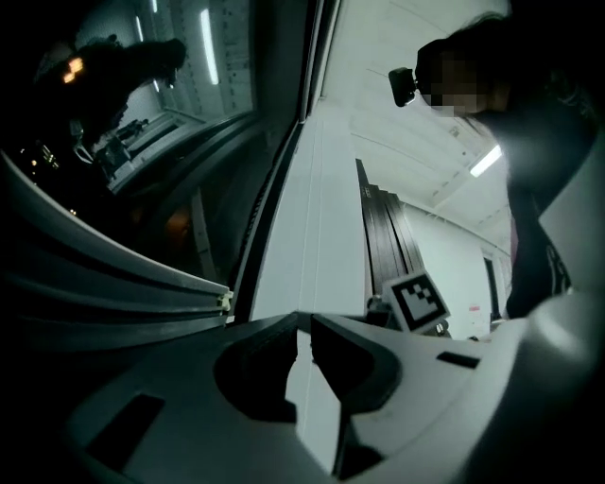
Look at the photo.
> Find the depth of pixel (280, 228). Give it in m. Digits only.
0.353
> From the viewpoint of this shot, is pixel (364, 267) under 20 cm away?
no
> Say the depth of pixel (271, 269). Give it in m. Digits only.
0.309
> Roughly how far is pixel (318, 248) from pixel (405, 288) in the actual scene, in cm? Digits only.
22.8
